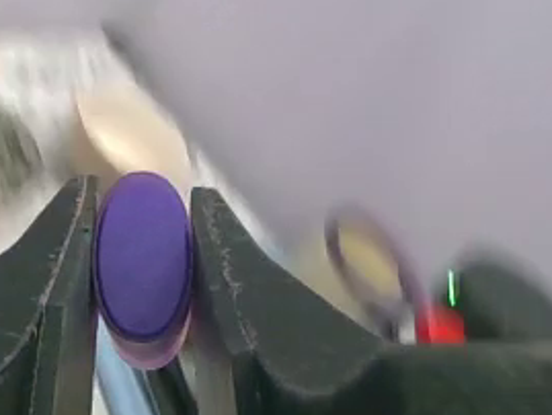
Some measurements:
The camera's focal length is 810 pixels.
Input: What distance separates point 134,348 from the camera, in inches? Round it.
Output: Point 134,348 sits about 5 inches away.
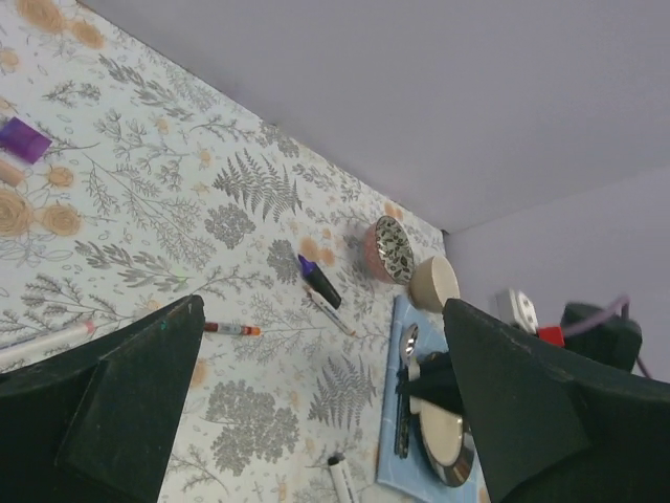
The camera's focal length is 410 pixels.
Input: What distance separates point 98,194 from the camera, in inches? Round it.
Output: Point 98,194 sits about 14 inches away.
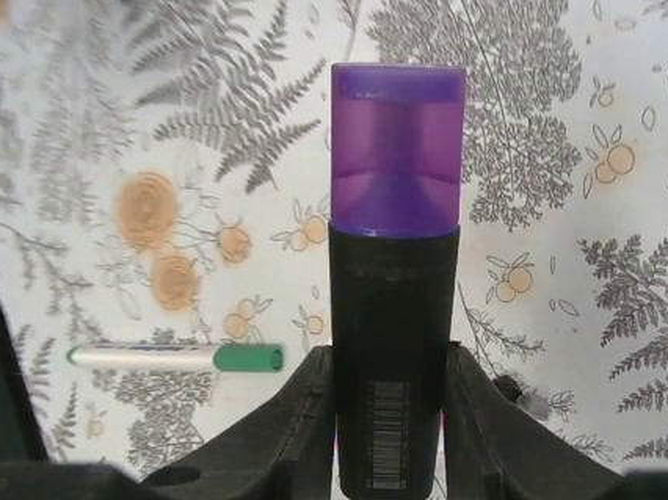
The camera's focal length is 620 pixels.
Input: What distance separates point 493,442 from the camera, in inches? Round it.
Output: Point 493,442 sits about 3 inches away.
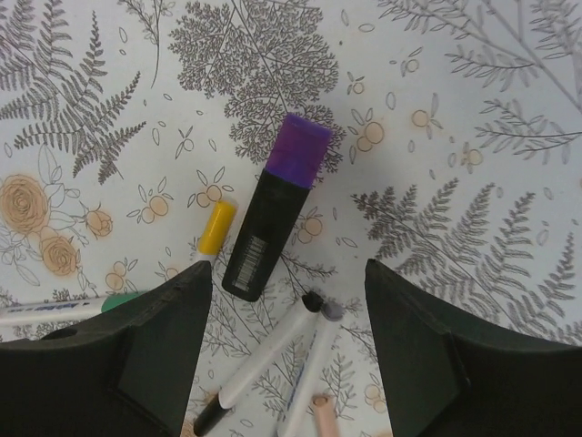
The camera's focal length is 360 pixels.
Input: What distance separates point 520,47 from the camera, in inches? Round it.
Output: Point 520,47 sits about 7 inches away.
